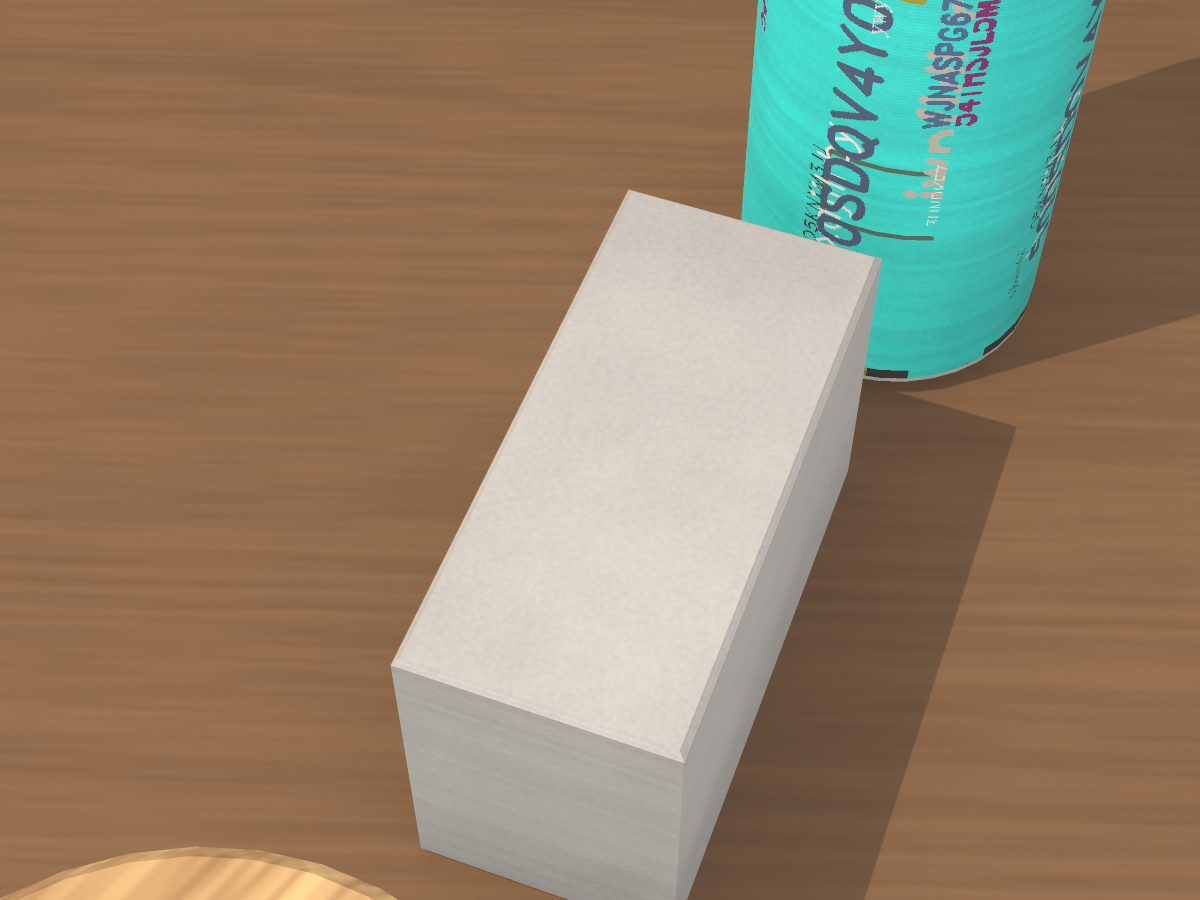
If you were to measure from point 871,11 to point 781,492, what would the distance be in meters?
0.071

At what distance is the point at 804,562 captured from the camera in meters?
0.332

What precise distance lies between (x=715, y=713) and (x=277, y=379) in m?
0.126

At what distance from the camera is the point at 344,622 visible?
0.340 metres

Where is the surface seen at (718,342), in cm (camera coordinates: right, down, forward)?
(1.7, -1.6, 30.2)

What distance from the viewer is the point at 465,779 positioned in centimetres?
29.1

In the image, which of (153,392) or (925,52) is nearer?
(925,52)

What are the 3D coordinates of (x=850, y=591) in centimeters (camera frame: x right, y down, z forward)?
(4.1, 2.3, 34.3)

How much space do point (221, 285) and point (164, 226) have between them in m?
0.019

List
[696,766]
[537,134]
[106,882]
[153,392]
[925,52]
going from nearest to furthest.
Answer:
[106,882] < [696,766] < [925,52] < [153,392] < [537,134]

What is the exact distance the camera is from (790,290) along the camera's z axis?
1.008 feet

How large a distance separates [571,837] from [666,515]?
48 mm

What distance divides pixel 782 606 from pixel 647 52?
0.144m

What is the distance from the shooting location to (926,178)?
0.323 meters

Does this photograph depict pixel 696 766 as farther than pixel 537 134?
No

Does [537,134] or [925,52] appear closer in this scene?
[925,52]

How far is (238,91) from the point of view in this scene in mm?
412

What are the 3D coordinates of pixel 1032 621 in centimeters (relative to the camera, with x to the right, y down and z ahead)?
(7.0, 2.8, 34.0)

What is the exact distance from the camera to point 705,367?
0.299 metres

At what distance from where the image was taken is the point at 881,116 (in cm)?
31.4

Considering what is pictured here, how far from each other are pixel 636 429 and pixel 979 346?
9.4cm

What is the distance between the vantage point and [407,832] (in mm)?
318

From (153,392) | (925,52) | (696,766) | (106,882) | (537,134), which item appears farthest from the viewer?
(537,134)
